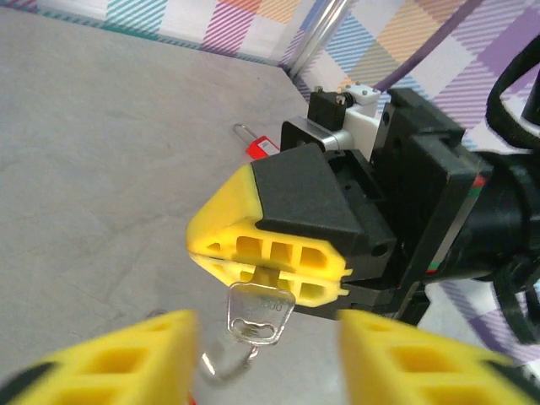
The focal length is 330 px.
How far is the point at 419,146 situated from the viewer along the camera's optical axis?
10.7 cm

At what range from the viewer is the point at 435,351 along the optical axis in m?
0.071

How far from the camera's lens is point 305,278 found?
124mm

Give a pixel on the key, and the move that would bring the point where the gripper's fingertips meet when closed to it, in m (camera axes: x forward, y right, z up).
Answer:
[260, 315], offset (0.035, -0.003, -0.008)

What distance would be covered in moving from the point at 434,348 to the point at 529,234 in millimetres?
88

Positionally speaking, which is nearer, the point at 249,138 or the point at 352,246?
the point at 352,246

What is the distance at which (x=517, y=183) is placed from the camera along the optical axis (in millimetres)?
131

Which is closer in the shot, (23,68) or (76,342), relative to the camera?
(76,342)

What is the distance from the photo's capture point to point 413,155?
0.363 ft

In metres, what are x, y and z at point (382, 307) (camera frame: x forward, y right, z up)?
(0.130, 0.046, -0.041)

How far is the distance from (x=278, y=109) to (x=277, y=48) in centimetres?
20.4

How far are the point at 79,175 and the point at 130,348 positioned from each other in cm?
30.5

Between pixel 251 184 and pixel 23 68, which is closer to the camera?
pixel 251 184

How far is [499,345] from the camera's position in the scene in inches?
21.88

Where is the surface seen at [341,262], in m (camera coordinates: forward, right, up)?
(0.115, 0.026, -0.021)

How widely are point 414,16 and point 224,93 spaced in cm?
38.1

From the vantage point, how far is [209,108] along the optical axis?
51.0 centimetres

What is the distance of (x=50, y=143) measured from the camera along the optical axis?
0.331 metres
